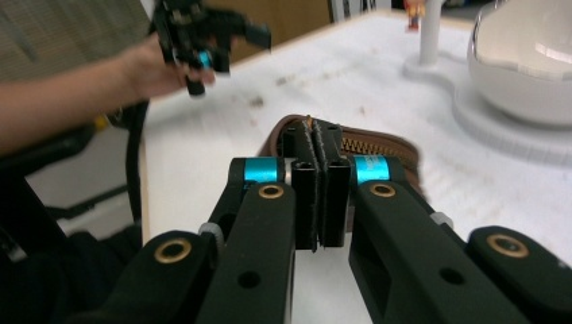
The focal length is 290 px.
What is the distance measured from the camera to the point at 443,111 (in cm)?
30.2

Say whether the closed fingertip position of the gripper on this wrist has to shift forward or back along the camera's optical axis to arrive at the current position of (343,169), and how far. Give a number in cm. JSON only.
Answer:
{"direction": "back", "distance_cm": 2.6}

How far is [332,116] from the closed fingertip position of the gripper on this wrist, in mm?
245

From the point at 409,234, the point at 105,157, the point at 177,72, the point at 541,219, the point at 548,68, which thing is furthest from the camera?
the point at 105,157

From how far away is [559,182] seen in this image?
205mm

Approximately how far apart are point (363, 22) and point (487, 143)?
0.436 m

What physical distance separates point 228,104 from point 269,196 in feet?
1.287

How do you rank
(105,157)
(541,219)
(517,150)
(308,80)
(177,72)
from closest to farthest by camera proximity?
1. (541,219)
2. (517,150)
3. (177,72)
4. (308,80)
5. (105,157)

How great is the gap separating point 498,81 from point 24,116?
507 mm

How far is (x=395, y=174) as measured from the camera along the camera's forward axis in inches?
3.46

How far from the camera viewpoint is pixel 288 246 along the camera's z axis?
5.6 cm

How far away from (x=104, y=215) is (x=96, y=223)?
0.049 metres

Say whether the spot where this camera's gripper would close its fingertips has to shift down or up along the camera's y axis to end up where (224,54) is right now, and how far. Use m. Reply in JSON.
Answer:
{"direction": "up", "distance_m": 0.112}

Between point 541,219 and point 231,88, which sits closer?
point 541,219

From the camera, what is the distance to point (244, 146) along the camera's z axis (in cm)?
34.4

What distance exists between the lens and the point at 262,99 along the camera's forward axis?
430 millimetres

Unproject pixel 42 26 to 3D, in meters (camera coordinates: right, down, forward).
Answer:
(-1.906, -1.059, 2.282)

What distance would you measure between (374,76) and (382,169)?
1.130ft

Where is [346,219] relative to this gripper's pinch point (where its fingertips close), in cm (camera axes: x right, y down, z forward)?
(1.0, 1.2, -1.9)

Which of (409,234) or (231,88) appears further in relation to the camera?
(231,88)

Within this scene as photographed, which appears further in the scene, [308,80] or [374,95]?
[308,80]

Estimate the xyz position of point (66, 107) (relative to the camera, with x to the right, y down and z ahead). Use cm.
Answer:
(-28.1, -6.9, 37.3)

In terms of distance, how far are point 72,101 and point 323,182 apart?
0.410m

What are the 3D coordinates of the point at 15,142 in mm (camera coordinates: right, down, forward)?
(-345, -24, 372)

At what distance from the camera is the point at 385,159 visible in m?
0.092

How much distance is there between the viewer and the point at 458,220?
0.662ft

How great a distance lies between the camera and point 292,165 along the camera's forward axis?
92 millimetres
